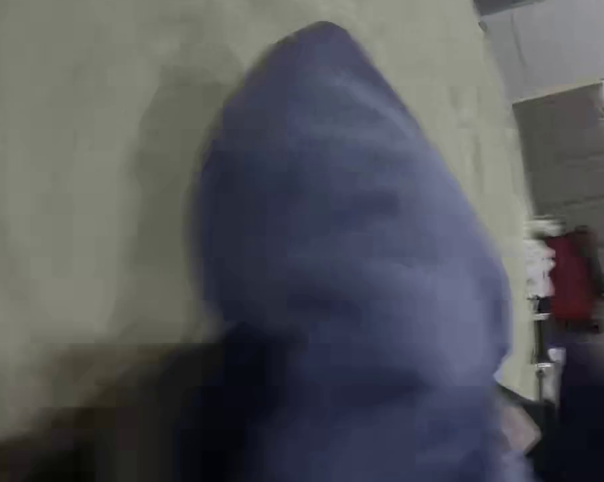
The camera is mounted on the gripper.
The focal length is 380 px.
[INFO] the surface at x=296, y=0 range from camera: 15.6 centimeters
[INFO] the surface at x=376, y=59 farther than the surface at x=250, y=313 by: 11.6 centimeters
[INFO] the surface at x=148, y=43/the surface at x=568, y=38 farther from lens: the surface at x=568, y=38
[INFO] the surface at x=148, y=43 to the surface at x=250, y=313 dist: 8.0 centimeters
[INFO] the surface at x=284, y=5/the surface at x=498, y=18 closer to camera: the surface at x=284, y=5
